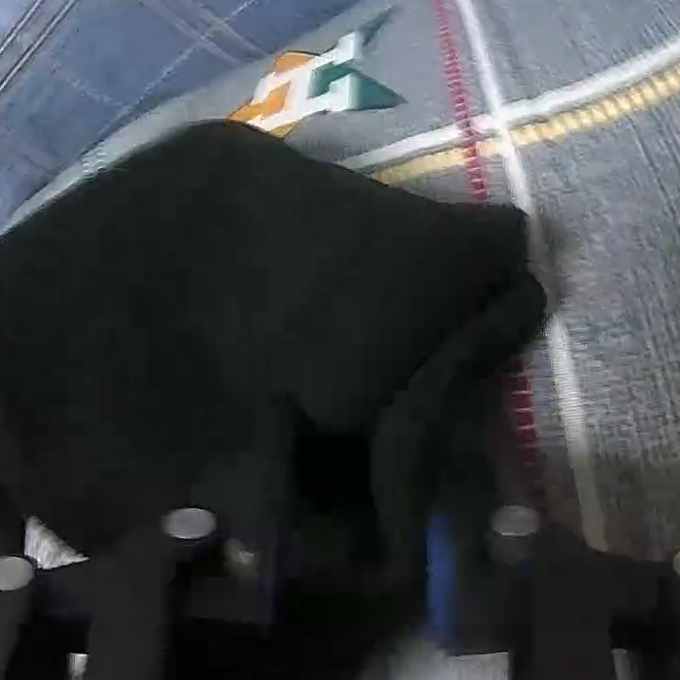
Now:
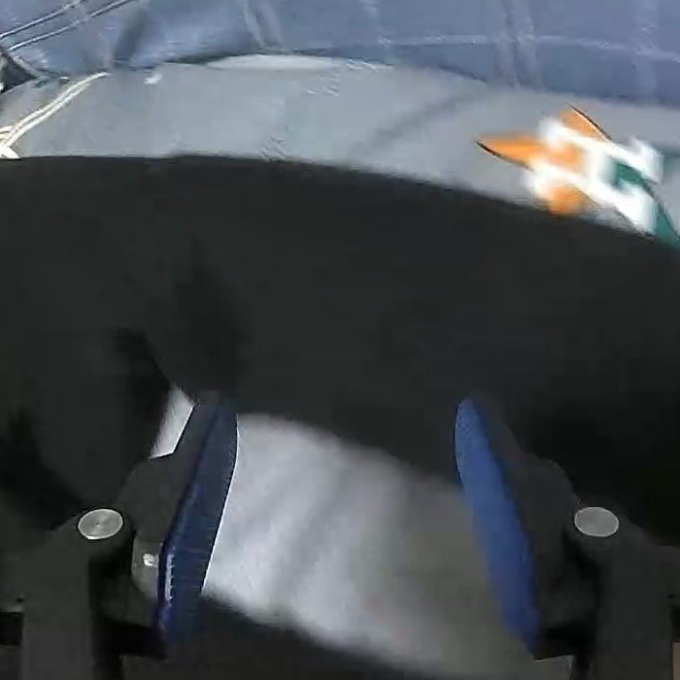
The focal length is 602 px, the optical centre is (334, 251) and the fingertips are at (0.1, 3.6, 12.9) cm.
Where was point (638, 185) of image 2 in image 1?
[344, 75]
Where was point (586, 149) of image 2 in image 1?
[292, 81]
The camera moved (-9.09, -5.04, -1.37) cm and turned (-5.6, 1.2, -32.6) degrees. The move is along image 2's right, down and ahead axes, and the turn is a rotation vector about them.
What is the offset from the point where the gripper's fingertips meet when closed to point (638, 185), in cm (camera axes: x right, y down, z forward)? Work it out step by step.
Match in image 1: (344, 75)
Lens distortion: too large to triangulate
Depth by eye ≈ 23.5 cm
Right of the camera ≈ 13.1 cm
Down from the camera ≈ -2.9 cm
From the fingertips = (right, down, depth) - fingertips = (13.1, -2.9, 23.5) - (0.1, 3.6, 12.9) = (13.0, -6.5, 10.6) cm
Between the fingers? no
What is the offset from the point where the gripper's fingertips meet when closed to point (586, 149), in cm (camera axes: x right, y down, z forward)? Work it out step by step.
Match in image 1: (292, 81)
Lens distortion: too large to triangulate
Depth by eye ≈ 26.0 cm
Right of the camera ≈ 11.7 cm
Down from the camera ≈ -4.8 cm
From the fingertips = (right, down, depth) - fingertips = (11.7, -4.8, 26.0) - (0.1, 3.6, 12.9) = (11.6, -8.4, 13.1) cm
Between the fingers? no
